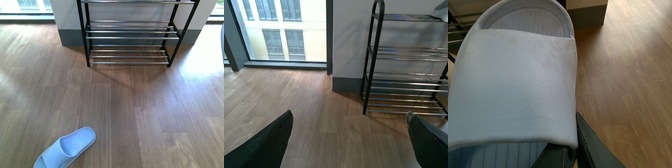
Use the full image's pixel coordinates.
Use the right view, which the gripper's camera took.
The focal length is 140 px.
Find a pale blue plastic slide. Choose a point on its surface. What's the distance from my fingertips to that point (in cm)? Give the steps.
Where the fingertips would meet: at (571, 116), depth ≈ 10.0 cm
Pale blue plastic slide: at (514, 91), depth ≈ 6.9 cm
Ahead = object depth - fingertip depth = 6.9 - 10.0 = -3.1 cm
Right of the fingertips ≈ -3.0 cm
Down from the fingertips ≈ -2.0 cm
Distance = √(ahead² + right² + down²) = √((-3.1)² + (-3.0)² + (-2.0)²) = 4.8 cm
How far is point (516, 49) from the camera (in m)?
0.08
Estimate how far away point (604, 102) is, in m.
0.56
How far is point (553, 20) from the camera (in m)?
0.11
